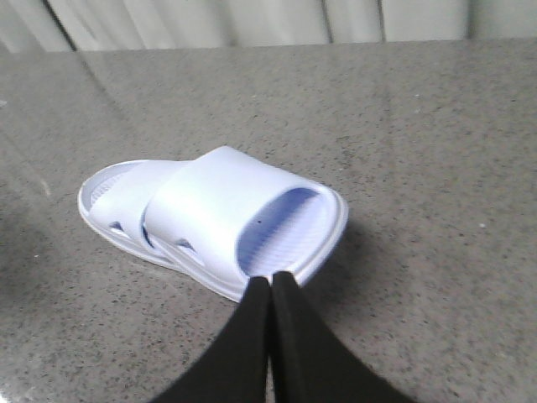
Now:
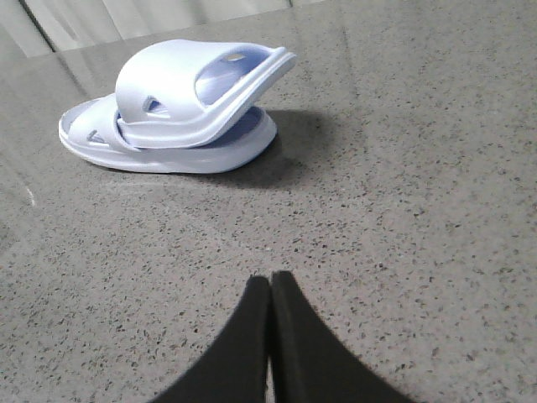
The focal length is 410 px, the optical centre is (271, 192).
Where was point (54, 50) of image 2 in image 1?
[75, 48]
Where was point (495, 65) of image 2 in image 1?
out of view
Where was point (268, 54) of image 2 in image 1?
[312, 193]
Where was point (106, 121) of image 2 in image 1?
[132, 218]
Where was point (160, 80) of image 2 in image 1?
[194, 223]
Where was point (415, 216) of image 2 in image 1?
out of view
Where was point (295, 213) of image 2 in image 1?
hidden
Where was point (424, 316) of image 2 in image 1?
out of view
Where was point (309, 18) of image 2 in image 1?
[349, 68]
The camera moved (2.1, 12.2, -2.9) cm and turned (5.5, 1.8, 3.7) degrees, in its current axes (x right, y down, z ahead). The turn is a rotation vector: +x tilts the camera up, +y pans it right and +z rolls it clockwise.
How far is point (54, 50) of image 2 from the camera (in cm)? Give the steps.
Match in image 1: (75, 48)
Lens distortion: small
With the camera's turn undone = (75, 48) rotated by (-5.5, -1.8, -3.7) degrees = (57, 102)
Shift in y = 102 - 50 = 52 px
Pixels from centre = 102 - 192 = -90 px
Depth = (focal length * move down - pixels from centre * move ahead) / shift = (410 * 12.2 - (-90) * (-2.9)) / 52 = (5002 - 261) / 52 = 4741 / 52 = 91.2 cm
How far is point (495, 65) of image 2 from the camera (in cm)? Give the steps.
Match in image 1: out of view, so can't triangulate
Depth by eye: about 32.5 cm
